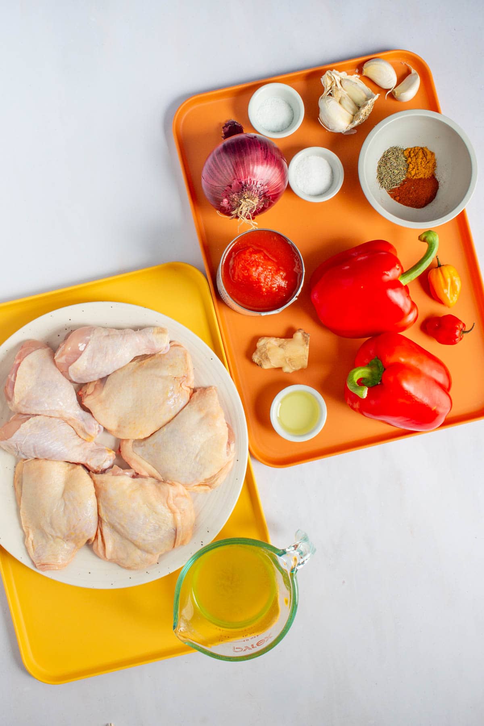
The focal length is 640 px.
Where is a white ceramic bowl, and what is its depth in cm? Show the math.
Pixel: (446, 168)
Edge pixels: (382, 120), (461, 210)
Size in pixels = √((461 - 382)² + (210 - 120)²) = 120 px
Real size ≈ 10.7 cm
Distance from the camera = focal length × real size / size in pixels = 640 × 10.7 / 120 = 57.1 cm
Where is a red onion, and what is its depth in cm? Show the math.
Pixel: (245, 176)
Edge pixels: (218, 211), (270, 140)
Size in pixels = √((270 - 218)² + (211 - 140)²) = 88 px
Real size ≈ 7.3 cm
Distance from the camera = focal length × real size / size in pixels = 640 × 7.3 / 88 = 53.1 cm
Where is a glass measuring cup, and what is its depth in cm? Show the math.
Pixel: (238, 597)
Edge pixels: (180, 639), (311, 543)
Size in pixels = √((311 - 180)² + (639 - 543)²) = 162 px
Real size ≈ 13.5 cm
Distance from the camera = focal length × real size / size in pixels = 640 × 13.5 / 162 = 53.3 cm
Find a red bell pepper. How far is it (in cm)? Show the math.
Pixel: (367, 289)
Edge pixels: (318, 313), (435, 253)
Size in pixels = √((435 - 318)² + (313 - 253)²) = 131 px
Real size ≈ 11.4 cm
Distance from the camera = focal length × real size / size in pixels = 640 × 11.4 / 131 = 55.7 cm
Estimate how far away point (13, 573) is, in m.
0.56
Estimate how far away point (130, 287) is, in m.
0.58
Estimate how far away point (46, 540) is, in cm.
53.1
